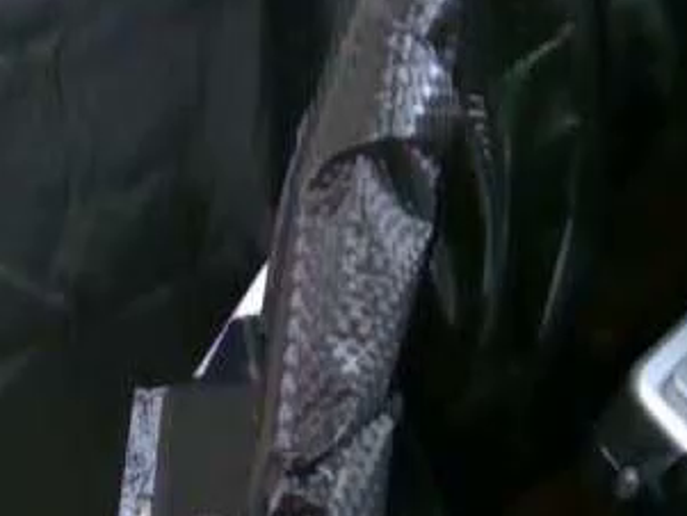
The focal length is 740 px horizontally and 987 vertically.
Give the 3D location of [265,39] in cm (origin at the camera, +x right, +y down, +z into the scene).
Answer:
(-3.7, -7.5, 35.4)

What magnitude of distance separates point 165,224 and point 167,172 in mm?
19

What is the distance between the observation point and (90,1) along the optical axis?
302mm

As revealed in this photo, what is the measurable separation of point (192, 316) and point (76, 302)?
0.062m

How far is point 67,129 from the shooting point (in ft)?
1.001

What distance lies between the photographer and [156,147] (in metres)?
0.332

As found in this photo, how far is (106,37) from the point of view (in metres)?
0.310

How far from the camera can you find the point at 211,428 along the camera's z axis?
0.373 ft

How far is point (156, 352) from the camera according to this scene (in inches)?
14.02

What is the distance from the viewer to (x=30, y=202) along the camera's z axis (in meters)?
0.300

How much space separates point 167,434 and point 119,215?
0.231 metres

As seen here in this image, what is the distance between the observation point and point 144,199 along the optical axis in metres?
0.335

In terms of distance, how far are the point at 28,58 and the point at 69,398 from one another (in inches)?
4.63

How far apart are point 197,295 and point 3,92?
0.120 metres

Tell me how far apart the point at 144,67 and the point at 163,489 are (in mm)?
242

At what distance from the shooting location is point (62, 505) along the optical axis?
0.338 meters

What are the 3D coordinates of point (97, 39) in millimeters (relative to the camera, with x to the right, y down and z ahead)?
(-103, -69, 307)

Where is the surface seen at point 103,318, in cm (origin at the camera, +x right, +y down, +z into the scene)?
(-11.1, 2.1, 33.4)
